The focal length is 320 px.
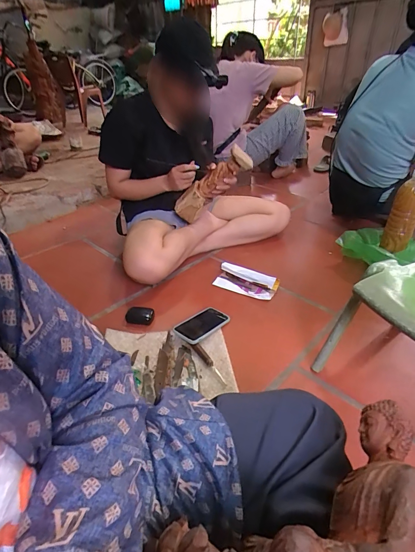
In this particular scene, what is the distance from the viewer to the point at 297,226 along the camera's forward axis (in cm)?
137.7

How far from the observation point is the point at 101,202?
1597 mm

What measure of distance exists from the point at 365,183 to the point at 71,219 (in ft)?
3.999

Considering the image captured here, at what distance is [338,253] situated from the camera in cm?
115.3

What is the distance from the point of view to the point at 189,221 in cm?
113.1

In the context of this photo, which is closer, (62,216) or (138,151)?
(138,151)

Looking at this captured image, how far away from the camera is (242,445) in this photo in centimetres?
40.5

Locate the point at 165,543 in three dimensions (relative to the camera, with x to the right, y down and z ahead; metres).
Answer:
(-0.035, 0.225, 0.269)

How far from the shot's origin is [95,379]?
0.273m

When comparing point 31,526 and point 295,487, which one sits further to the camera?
point 295,487

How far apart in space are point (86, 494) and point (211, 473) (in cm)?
18.3

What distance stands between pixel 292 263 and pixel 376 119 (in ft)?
1.698

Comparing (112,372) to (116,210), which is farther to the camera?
(116,210)

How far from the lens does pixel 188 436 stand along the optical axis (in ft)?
1.231

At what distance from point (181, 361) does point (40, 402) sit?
1.805 ft

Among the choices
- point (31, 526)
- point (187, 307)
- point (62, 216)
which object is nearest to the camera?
point (31, 526)

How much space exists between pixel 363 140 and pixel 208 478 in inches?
44.29

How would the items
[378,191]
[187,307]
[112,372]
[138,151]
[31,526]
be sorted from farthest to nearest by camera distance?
1. [378,191]
2. [138,151]
3. [187,307]
4. [112,372]
5. [31,526]

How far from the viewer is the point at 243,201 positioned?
1233mm

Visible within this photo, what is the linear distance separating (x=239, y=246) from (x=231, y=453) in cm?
88.8

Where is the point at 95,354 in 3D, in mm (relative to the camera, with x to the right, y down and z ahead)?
(-97, 69, 280)

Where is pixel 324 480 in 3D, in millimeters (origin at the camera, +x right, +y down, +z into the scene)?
(141, 247, 387)

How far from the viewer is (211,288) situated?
1018 mm
